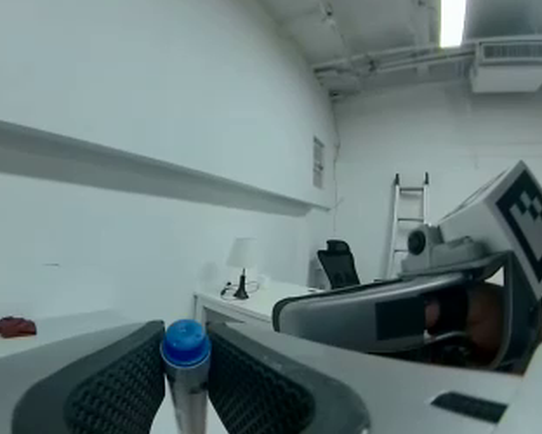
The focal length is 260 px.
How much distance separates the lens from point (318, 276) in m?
3.300

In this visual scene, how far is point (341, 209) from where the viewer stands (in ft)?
12.164

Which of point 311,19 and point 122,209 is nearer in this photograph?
point 122,209

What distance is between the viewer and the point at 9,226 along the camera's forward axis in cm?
54.7

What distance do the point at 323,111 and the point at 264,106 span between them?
1702 millimetres

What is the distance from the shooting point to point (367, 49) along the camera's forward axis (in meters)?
2.705

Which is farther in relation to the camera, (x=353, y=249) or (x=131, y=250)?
(x=353, y=249)

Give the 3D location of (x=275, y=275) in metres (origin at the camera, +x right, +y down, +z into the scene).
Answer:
(0.048, 0.507, 2.343)

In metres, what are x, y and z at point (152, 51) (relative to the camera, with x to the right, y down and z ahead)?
(-0.445, -0.691, 0.875)

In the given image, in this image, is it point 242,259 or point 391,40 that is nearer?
point 242,259

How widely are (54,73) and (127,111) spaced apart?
11.57 inches

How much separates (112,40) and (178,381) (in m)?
1.059

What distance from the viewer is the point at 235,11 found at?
1455 millimetres

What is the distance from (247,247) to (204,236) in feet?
0.814

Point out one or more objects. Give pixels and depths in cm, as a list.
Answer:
- marker (186, 398): 9.9 cm

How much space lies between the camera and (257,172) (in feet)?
5.606

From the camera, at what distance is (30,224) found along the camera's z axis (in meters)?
0.612

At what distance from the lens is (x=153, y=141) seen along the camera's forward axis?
3.006ft
